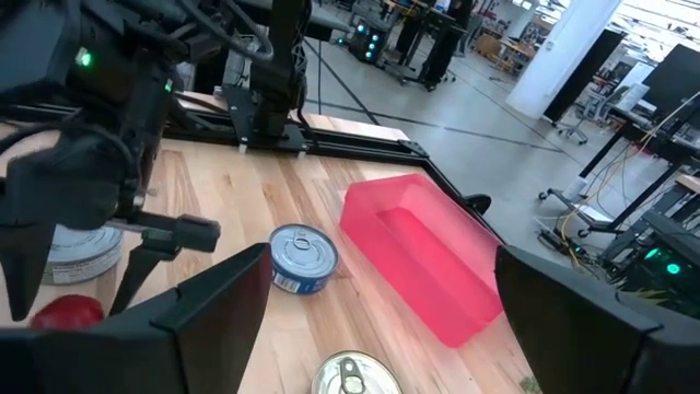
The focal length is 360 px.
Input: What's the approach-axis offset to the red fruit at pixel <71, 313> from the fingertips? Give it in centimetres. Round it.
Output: 12 cm
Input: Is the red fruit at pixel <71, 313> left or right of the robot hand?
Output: left
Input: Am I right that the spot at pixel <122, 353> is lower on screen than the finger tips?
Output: yes
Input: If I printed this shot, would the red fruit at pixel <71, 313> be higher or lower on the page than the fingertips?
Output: lower
